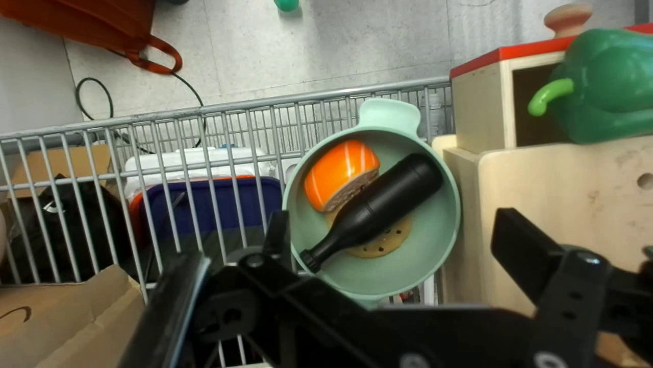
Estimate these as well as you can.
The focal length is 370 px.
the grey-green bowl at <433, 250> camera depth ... 26 cm.
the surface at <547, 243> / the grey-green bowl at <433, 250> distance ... 14 cm.
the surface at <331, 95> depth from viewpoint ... 28 cm.
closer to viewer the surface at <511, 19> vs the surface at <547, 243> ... The surface at <547, 243>.
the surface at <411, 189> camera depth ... 25 cm.
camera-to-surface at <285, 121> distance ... 93 cm.
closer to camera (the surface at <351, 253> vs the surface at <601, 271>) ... The surface at <601, 271>.
